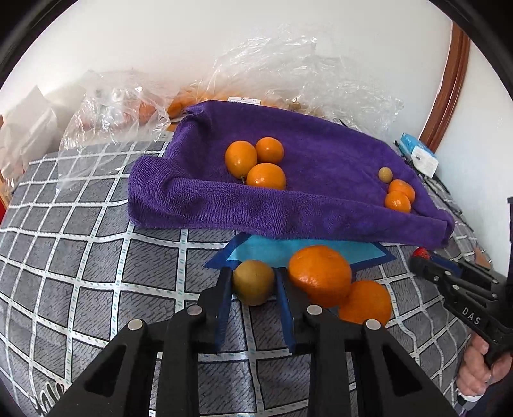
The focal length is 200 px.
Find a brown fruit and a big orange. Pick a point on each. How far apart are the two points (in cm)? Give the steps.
Brown fruit: pixel (253, 281), depth ≈ 10.5 cm
Big orange: pixel (318, 274), depth ≈ 10.1 cm
Gap across the image ≈ 3.6 cm
Depth gap = 10.5 - 10.1 = 0.4 cm
Total distance = sqrt(gap across the image^2 + depth gap^2) = sqrt(3.6^2 + 0.4^2) = 3.6 cm
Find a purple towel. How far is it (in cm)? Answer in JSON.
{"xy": [305, 154], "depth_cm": 24.4}
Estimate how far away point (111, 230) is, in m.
0.127
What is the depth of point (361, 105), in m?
0.325
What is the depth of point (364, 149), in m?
0.292
